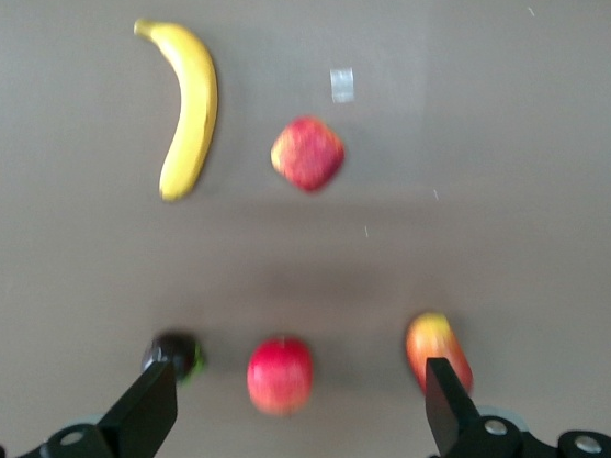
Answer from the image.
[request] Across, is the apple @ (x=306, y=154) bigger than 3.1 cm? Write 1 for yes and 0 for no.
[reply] 1
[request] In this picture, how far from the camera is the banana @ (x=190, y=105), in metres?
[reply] 0.439
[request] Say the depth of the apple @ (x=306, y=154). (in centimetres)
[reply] 42.6
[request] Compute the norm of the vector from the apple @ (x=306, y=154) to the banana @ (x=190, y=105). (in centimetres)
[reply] 13.2
